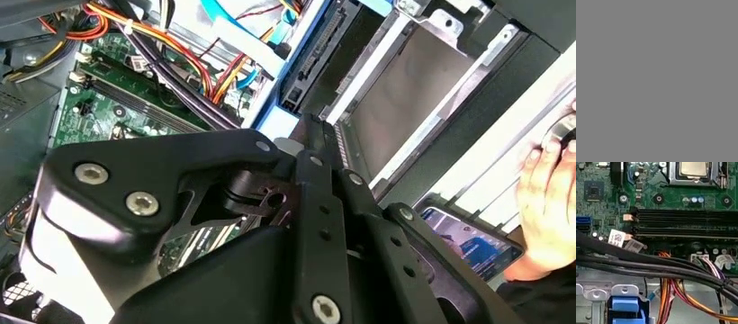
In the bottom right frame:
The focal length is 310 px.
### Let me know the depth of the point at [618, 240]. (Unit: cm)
26.9 cm

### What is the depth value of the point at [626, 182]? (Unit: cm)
34.5 cm

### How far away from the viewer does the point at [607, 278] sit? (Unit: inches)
13.3 in

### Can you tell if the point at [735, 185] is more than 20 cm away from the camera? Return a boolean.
True

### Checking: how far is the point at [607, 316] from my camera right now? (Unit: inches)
7.8 in

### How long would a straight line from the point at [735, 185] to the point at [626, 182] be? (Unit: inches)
4.8 in

